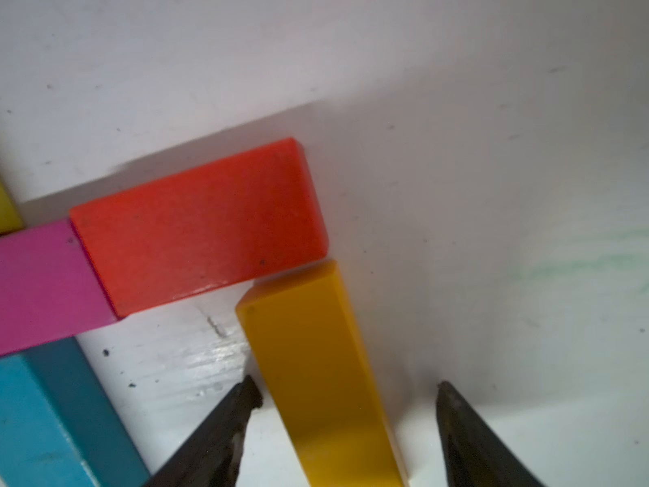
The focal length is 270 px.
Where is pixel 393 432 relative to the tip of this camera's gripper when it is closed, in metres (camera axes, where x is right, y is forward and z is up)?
(0.020, 0.003, -0.014)

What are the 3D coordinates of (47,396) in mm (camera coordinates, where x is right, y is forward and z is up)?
(-81, 84, -42)

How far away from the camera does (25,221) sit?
0.280 feet

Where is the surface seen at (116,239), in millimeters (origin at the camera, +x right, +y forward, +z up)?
(-52, 71, 1)

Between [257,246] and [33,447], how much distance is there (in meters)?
0.093

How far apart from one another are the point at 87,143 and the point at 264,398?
91 millimetres

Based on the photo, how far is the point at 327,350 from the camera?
0.247 feet

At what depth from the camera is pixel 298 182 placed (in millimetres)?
66

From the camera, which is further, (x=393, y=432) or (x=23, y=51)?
(x=393, y=432)

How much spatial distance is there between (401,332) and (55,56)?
0.396 ft

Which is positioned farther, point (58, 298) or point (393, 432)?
point (393, 432)

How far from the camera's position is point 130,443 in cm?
10.3

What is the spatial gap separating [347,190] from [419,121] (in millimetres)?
27

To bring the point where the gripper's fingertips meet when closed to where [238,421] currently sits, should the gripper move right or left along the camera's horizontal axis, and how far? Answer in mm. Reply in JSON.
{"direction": "left", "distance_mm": 31}

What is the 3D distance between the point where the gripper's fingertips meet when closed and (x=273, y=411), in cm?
2.4

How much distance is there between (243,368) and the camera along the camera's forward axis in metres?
0.095

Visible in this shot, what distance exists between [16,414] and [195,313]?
5.5 cm

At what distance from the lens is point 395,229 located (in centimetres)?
8.2

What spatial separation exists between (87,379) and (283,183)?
3.68 inches

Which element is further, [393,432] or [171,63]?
[393,432]

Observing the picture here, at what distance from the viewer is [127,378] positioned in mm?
98

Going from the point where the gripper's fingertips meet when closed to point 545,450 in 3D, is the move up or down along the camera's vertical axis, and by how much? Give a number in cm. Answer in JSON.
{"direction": "down", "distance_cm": 2.2}

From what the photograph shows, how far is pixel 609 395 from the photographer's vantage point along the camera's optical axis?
9.2cm

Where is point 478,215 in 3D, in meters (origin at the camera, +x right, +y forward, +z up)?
(0.046, 0.080, 0.008)

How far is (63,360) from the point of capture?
9.0 centimetres
